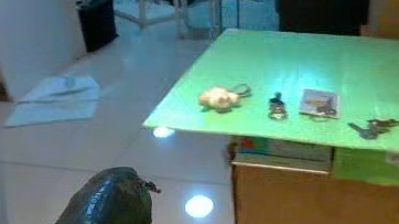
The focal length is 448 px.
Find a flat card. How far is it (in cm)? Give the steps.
Pixel: (320, 103)
Endpoints: (299, 101), (338, 106)
Size in the image = √((338 - 299)² + (106 - 101)²) = 39 px
Real size ≈ 5.1 cm
Distance = focal length × real size / size in the image = 448 × 5.1 / 39 = 58.6 cm
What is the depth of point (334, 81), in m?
0.66
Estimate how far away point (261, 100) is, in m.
0.60
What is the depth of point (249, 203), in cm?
64.7
